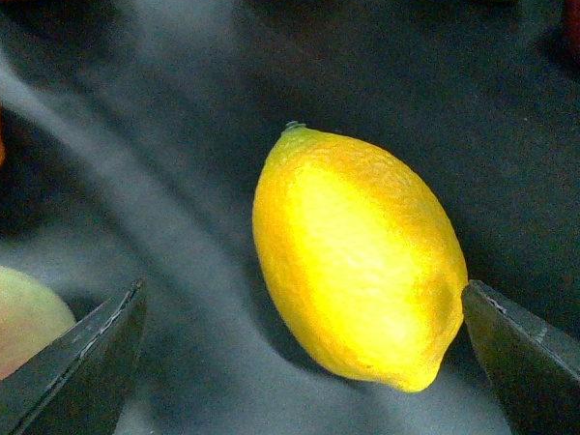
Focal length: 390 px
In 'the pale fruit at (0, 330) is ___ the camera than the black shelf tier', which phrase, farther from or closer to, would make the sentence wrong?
farther from
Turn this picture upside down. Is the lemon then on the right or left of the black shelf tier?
left
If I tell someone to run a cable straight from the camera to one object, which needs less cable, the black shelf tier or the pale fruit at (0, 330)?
the pale fruit
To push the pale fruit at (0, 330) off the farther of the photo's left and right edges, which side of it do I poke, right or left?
left
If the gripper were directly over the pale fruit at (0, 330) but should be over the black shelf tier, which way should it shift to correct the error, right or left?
right
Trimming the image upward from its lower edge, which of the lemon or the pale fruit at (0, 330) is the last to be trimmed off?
the lemon
